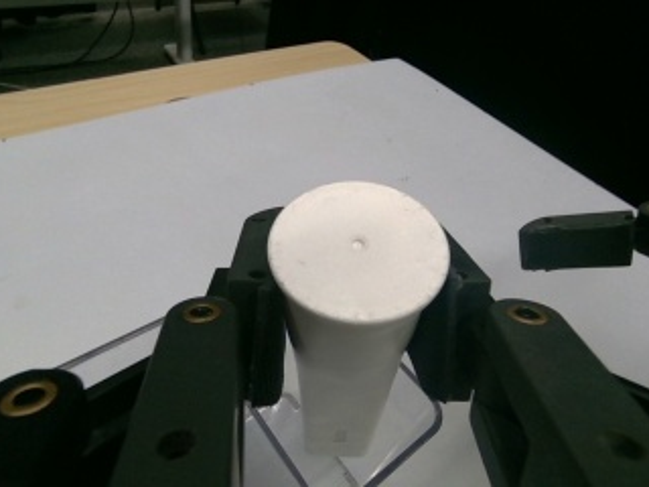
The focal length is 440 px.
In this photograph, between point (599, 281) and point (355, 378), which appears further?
point (599, 281)

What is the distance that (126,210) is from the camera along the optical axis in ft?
0.885

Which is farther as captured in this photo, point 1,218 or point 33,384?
point 1,218

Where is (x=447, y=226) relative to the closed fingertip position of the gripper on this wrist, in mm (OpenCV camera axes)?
(81, -14, 203)

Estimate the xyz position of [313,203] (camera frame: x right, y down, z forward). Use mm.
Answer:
(-2, -8, 94)

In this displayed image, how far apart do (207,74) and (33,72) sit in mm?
1352

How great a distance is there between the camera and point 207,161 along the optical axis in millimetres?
315

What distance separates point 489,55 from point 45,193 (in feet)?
2.699

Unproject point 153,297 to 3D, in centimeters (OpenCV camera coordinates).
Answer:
(-9.2, 2.9, 23.2)

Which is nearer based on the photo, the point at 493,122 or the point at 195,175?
the point at 195,175

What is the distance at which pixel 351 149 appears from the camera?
0.358m

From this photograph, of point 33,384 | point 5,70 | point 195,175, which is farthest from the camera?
point 5,70

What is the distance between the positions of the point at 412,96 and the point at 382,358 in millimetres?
394

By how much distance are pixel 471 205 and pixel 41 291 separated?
0.940 ft

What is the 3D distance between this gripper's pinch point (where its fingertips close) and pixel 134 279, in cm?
16.7

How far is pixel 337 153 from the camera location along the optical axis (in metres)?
0.351

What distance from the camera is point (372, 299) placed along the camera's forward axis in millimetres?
80

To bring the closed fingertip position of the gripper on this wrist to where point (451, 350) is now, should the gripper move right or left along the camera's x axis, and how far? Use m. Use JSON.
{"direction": "right", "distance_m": 0.019}

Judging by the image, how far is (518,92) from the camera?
82.1cm

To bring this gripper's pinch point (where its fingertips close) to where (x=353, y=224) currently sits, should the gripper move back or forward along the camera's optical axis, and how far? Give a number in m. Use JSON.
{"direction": "back", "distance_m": 0.021}

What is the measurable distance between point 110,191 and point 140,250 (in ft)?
0.182

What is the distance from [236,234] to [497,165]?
0.239m

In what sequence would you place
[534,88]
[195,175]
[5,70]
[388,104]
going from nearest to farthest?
[195,175]
[388,104]
[534,88]
[5,70]

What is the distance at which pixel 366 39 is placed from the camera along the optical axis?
108.8cm

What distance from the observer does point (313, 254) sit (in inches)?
3.38

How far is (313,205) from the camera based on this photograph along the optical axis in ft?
0.307

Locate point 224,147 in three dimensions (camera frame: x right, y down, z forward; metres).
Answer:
(-0.076, -0.073, 0.329)
